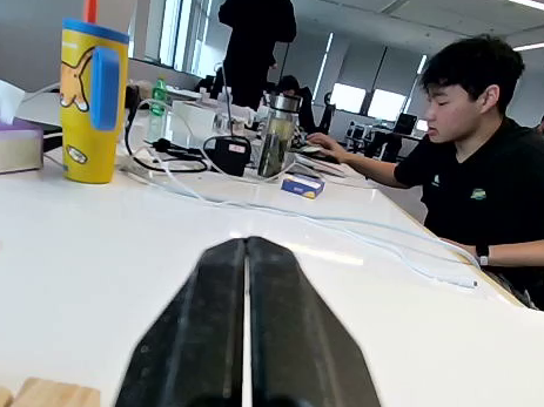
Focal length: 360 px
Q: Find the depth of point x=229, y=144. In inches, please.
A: approx. 30.1 in
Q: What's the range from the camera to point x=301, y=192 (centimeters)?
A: approx. 76.0 cm
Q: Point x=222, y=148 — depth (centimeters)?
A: approx. 76.2 cm
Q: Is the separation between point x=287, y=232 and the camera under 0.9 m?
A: yes
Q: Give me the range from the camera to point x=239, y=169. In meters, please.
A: approx. 0.776 m
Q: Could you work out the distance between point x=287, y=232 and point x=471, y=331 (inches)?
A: approx. 9.6 in
